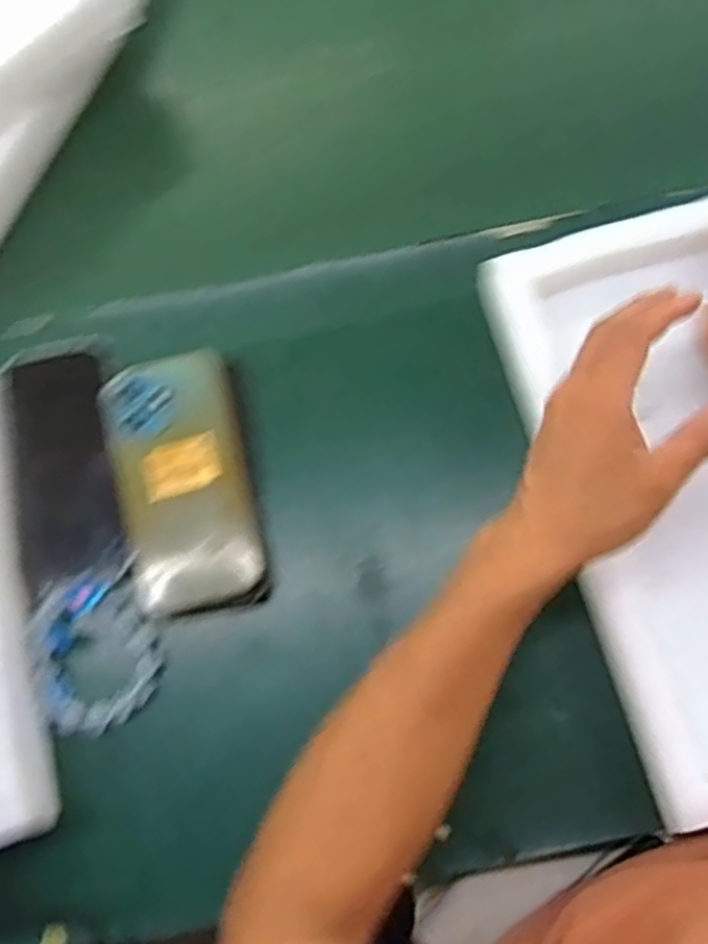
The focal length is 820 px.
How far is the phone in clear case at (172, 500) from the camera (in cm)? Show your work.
Opposite edges: (159, 360), (209, 610)
Physical span ≈ 16.1 cm
Span in the image = √((209 - 159)² + (610 - 360)²) = 255 px
Distance = focal length × physical span / span in the image = 820 × 16.1 / 255 = 51.8 cm
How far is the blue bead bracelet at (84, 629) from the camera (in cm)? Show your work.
Opposite edges: (68, 575), (122, 724)
Physical span ≈ 9.6 cm
Span in the image = √((122 - 68)² + (724 - 575)²) = 158 px
Distance = focal length × physical span / span in the image = 820 × 9.6 / 158 = 49.8 cm
